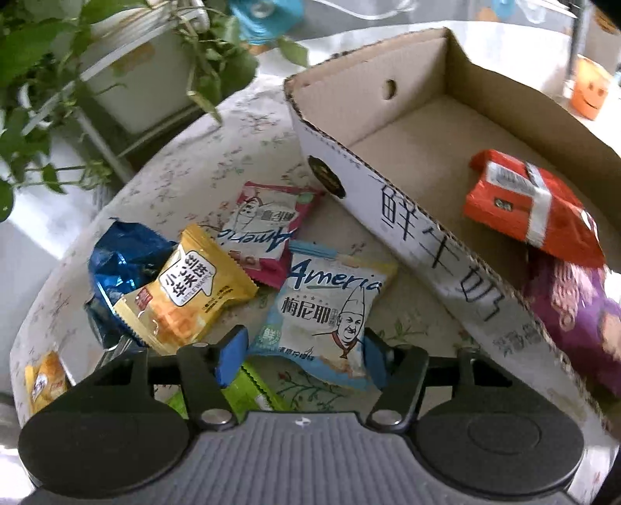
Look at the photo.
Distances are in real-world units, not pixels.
### What's the distance between pixel (266, 58) and pixel (516, 103)?
approximately 32.5 centimeters

### I'm trying to figure out if pixel (535, 227) or pixel (476, 129) is closer to the camera. Which?
pixel (535, 227)

### Identify the one closer to the camera: pixel (492, 309) or pixel (212, 316).
pixel (492, 309)

### camera to pixel (266, 58) distance pls
approximately 33.2 centimeters

### depth from camera for pixel (505, 437)
approximately 4.0 centimeters

### What is the distance between the camera and pixel (516, 103)?
approximately 17.2 centimeters

### I'd like to know the distance between pixel (476, 129) and pixel (212, 316).
approximately 26.3 centimeters

